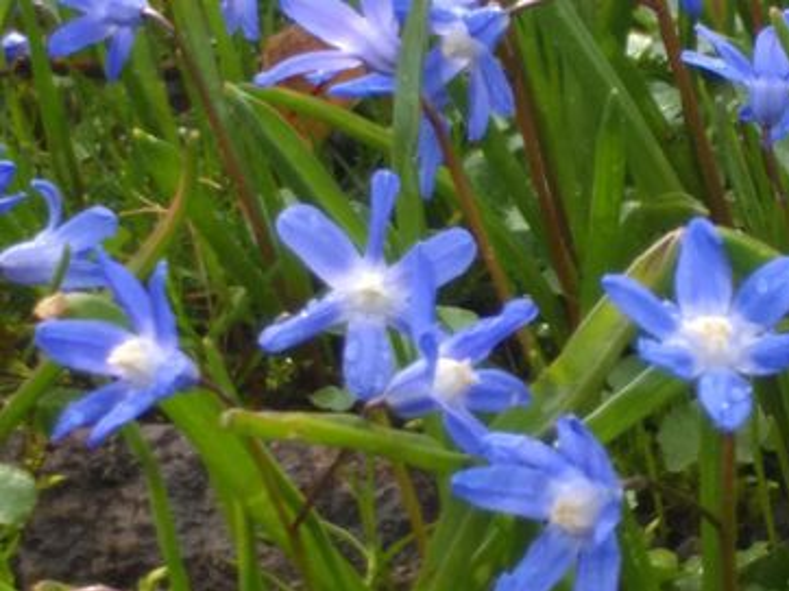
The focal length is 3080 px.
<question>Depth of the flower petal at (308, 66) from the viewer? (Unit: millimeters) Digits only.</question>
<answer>502</answer>
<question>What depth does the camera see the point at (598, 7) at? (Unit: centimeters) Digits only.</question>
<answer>63.9</answer>
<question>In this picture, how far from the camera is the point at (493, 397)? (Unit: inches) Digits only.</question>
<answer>17.4</answer>
